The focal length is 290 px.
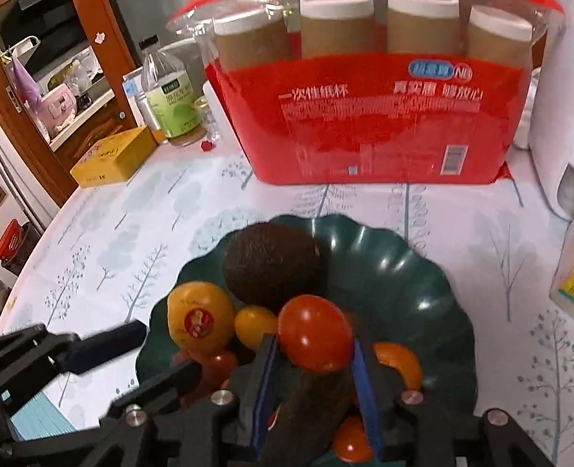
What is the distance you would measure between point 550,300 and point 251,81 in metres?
0.30

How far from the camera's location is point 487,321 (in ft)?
0.57

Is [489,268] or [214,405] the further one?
[489,268]

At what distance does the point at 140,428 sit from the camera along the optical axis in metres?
0.06

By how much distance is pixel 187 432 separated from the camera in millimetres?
59

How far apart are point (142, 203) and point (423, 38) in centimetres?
38.0

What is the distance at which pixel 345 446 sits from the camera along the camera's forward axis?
128 mm

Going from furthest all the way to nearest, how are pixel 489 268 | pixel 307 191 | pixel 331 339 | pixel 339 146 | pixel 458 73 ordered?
1. pixel 307 191
2. pixel 339 146
3. pixel 489 268
4. pixel 458 73
5. pixel 331 339

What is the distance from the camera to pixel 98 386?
0.689ft

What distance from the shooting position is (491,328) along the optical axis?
169 mm

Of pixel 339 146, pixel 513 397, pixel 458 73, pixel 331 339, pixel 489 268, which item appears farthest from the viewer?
pixel 339 146

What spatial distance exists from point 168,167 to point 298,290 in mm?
330

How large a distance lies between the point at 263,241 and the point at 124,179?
0.37m

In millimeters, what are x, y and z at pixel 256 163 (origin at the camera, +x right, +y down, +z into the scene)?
(-33, -75, 304)

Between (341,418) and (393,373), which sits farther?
(341,418)

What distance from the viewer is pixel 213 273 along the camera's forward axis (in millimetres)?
238

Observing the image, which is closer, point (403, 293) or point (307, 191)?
point (403, 293)

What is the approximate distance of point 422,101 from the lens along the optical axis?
7.72 inches

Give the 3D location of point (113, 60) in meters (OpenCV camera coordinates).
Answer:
(-0.364, -0.365, 0.444)

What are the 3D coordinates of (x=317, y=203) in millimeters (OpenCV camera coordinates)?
(31, -30, 291)

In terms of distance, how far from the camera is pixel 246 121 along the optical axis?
24.9 centimetres

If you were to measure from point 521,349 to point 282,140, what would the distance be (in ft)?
0.88

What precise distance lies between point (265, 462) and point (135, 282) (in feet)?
0.77
